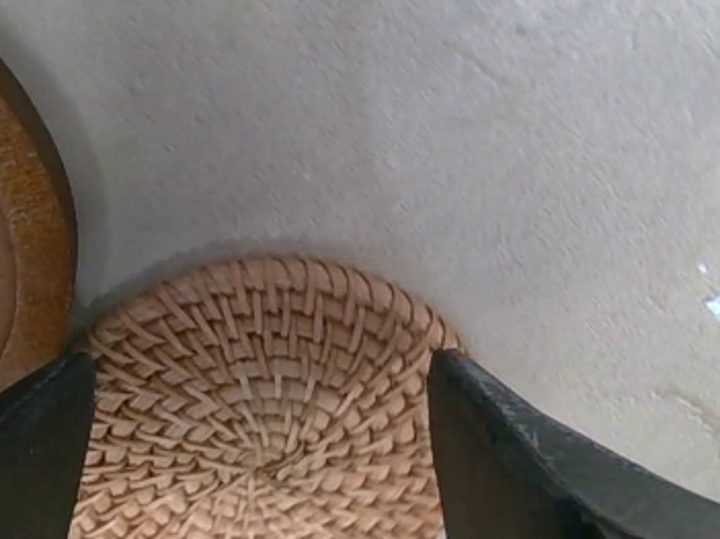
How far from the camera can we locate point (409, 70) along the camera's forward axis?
138 mm

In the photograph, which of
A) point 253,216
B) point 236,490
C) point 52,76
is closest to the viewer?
point 52,76

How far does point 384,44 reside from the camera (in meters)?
0.135

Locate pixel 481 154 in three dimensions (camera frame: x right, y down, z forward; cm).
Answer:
(2.2, -2.1, 15.0)

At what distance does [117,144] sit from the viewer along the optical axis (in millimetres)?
134

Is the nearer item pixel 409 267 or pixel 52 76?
pixel 52 76

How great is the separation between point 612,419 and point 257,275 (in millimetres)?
96

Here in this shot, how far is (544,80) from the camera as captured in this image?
0.145 metres

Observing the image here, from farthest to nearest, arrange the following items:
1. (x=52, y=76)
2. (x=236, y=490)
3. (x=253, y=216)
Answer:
(x=236, y=490) → (x=253, y=216) → (x=52, y=76)

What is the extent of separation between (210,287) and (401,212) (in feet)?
0.127

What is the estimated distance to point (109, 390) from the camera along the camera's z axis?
15.4 centimetres

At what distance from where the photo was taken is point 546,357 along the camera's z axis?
17.9 centimetres

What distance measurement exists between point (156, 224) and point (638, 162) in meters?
0.093

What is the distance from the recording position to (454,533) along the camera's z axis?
129mm

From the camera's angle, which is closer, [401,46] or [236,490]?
[401,46]

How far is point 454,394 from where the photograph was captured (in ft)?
0.421

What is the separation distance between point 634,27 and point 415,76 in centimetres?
4.0

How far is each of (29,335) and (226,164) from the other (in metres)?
0.048

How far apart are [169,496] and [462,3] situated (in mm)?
115

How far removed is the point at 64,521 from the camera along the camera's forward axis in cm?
12.8

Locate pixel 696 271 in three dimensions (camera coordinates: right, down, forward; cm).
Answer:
(7.1, 0.0, 17.5)

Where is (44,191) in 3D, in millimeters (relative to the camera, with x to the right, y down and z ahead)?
(-53, -13, 131)

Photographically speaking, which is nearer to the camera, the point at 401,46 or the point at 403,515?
the point at 401,46
